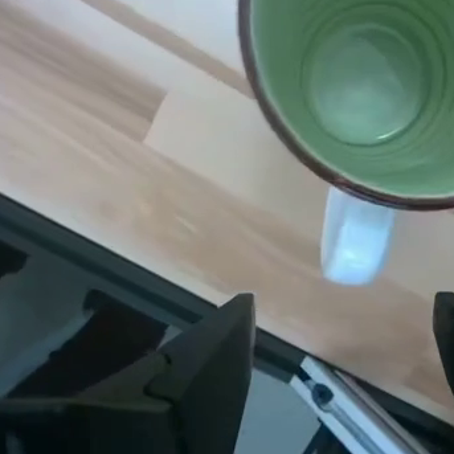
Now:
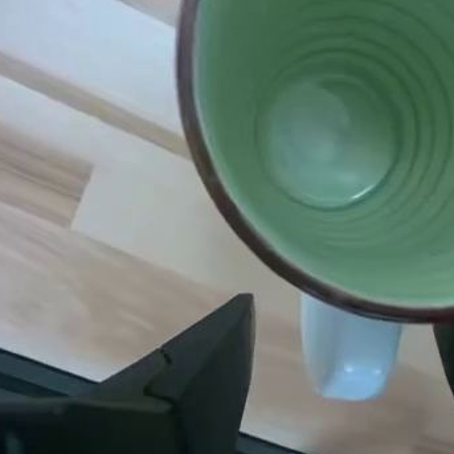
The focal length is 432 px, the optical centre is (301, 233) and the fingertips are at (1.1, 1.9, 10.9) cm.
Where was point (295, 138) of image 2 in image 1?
[336, 83]
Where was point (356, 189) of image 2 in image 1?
[386, 130]
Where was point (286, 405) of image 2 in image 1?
[303, 311]
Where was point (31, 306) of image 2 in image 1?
[108, 205]
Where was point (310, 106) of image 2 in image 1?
[350, 55]
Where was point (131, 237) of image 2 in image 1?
[192, 153]
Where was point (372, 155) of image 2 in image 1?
[402, 101]
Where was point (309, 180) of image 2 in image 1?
[346, 119]
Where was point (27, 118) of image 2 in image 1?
[119, 49]
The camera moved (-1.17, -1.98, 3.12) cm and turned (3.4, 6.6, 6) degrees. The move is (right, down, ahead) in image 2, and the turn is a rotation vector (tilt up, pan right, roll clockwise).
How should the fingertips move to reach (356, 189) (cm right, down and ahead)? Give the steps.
In image 1: (386, 130)
Lens distortion: small
With the camera's turn undone = (386, 130) rotated by (-3.4, -6.6, -6) degrees = (325, 152)
Disparity in y = 152 − 189 = -37 px
Pixels from centre = 152 − 233 = -81 px
Depth = (focal length × move down − pixels from centre × move ahead) ÷ disparity = (432 × (-1.98) − (-81) × 3.12) ÷ (-37) = (-855.36 − (-252.72)) ÷ (-37) = -602.64 ÷ (-37) = 16.3 cm
Right of the camera = (x − centre x) × depth ÷ focal length = (356 − 301) × 16.3 ÷ 432 = 2.1 cm
Down from the camera = (y − centre y) × depth ÷ focal length = (189 − 233) × 16.3 ÷ 432 = -1.7 cm
From the fingertips = (right, down, depth) − fingertips = (2.1, -1.7, 16.3) − (1.1, 1.9, 10.9) = (1.0, -3.6, 5.4) cm
Between the fingers? no
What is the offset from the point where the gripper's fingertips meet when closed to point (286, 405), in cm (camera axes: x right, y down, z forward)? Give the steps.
In image 1: (303, 311)
Lens distortion: small
With the camera's turn undone = (303, 311) rotated by (-3.4, -6.6, -6) degrees = (263, 340)
Disparity in y = 340 − 405 = -65 px
Pixels from centre = 340 − 233 = 107 px
Depth = (focal length × move down − pixels from centre × move ahead) ÷ disparity = (432 × (-1.98) − 107 × 3.12) ÷ (-65) = (-855.36 − 333.84) ÷ (-65) = -1189.2 ÷ (-65) = 18.3 cm
Right of the camera = (x − centre x) × depth ÷ focal length = (286 − 301) × 18.3 ÷ 432 = -0.6 cm
Down from the camera = (y − centre y) × depth ÷ focal length = (405 − 233) × 18.3 ÷ 432 = 7.3 cm
From the fingertips = (right, down, depth) − fingertips = (-0.6, 7.3, 18.3) − (1.1, 1.9, 10.9) = (-1.7, 5.4, 7.4) cm
Between the fingers? no
